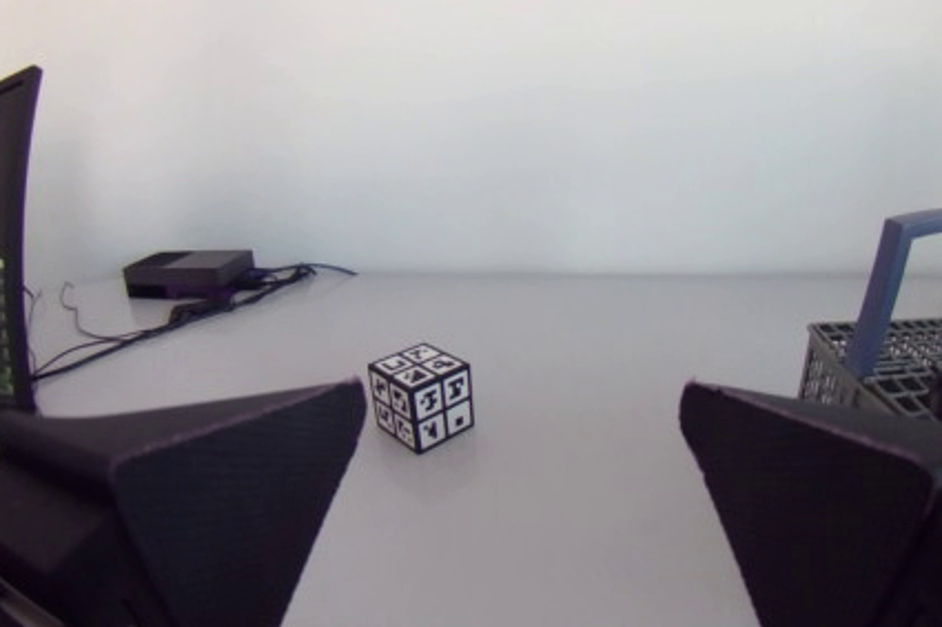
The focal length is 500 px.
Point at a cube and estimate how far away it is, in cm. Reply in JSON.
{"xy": [422, 384], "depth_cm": 36.1}
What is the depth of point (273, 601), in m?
0.062
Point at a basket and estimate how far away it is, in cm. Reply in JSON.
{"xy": [876, 357], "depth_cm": 22.3}
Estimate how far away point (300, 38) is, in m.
0.729
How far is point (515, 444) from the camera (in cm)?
38.7
